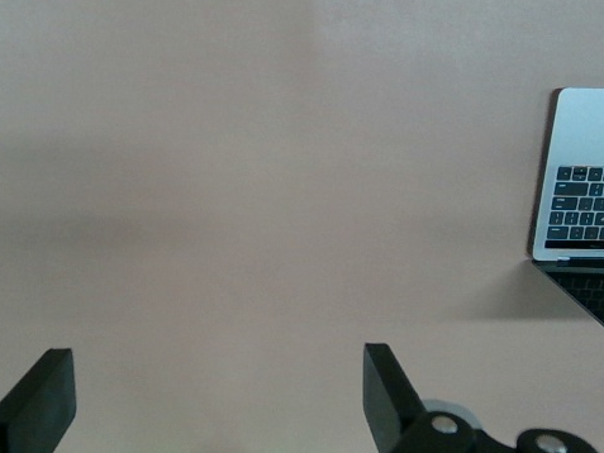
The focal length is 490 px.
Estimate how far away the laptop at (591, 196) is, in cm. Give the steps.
True size: about 24.9 cm
Edges: (591, 89), (591, 313)
Size in pixels = 313 - 89 = 224 px
Distance from the camera = focal length * true size / size in pixels = 490 * 24.9 / 224 = 54.5 cm
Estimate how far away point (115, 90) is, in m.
0.544
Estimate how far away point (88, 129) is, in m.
0.552
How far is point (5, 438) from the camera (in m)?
0.111
